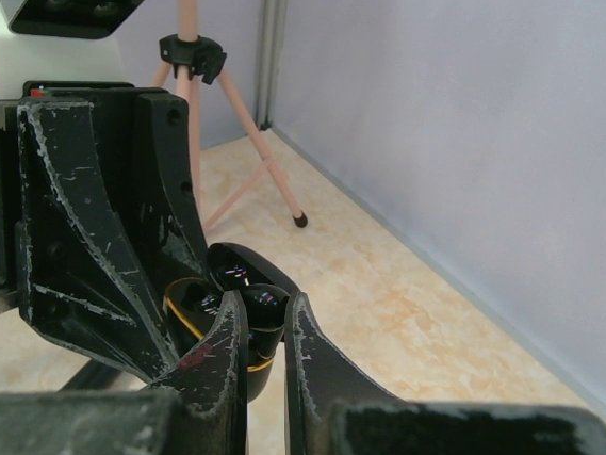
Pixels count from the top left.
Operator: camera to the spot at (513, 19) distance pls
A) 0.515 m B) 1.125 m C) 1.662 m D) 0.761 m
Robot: A
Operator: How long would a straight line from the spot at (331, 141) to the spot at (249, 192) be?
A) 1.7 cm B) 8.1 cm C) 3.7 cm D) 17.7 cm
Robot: D
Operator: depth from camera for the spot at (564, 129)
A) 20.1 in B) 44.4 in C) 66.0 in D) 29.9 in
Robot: A
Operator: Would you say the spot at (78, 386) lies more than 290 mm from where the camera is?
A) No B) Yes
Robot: B
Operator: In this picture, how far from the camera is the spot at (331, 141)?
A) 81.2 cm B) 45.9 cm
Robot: A
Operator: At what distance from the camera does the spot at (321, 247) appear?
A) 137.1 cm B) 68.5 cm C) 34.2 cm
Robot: B
